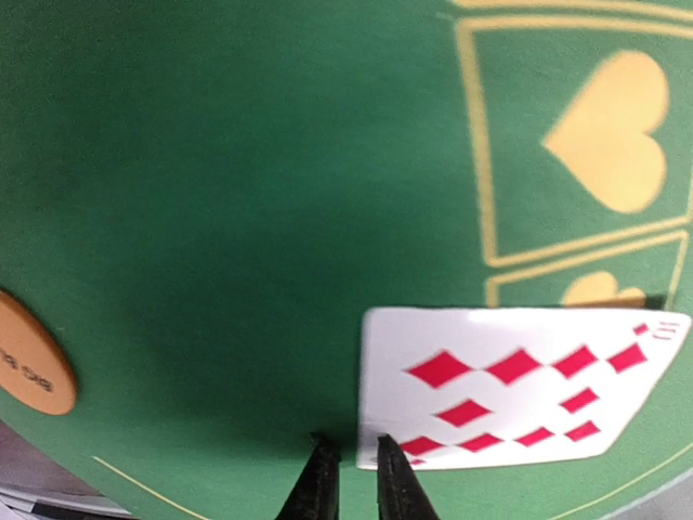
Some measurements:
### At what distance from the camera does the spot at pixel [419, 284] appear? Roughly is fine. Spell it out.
sixty-six millimetres

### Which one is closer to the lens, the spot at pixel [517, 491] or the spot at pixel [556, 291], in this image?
the spot at pixel [556, 291]

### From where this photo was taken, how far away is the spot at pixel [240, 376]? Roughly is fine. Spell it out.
seventy-seven millimetres

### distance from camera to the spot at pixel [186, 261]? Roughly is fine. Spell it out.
sixty-three millimetres

